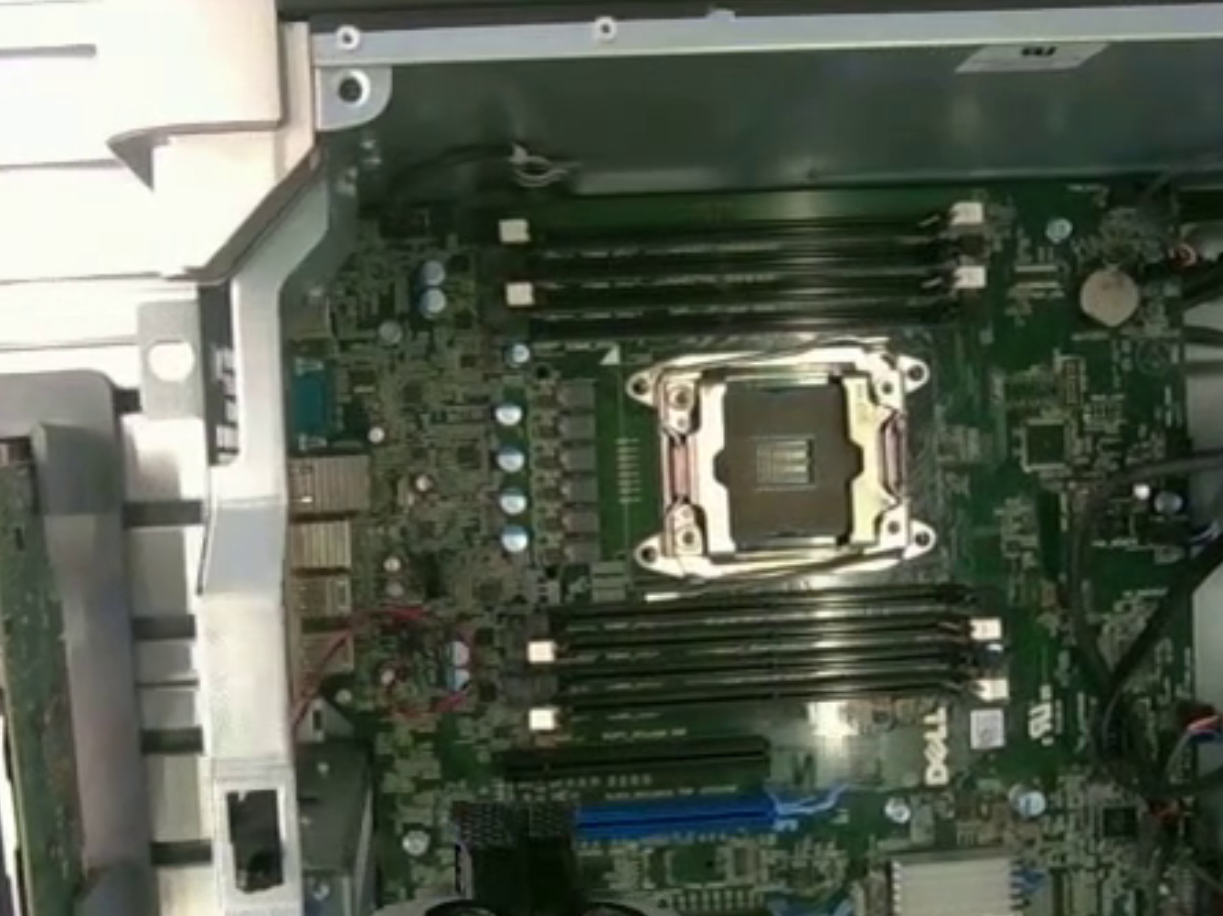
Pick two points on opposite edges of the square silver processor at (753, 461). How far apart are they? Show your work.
Actual span ≈ 8.3 cm
Edges: (661, 465), (905, 457)
Span in the image = √((905 − 661)² + (465 − 457)²) = 244 px
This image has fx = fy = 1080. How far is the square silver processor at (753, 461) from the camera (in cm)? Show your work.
Distance = focal length × actual span ÷ span in the image = 1080 × 8.3 ÷ 244 = 36.7 cm
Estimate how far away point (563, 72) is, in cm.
22.1
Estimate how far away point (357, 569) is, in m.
0.360
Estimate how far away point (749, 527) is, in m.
0.362
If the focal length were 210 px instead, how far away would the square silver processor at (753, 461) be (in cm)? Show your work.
Distance = focal length × actual span ÷ span in the image = 210 × 8.3 ÷ 244 = 7.1 cm
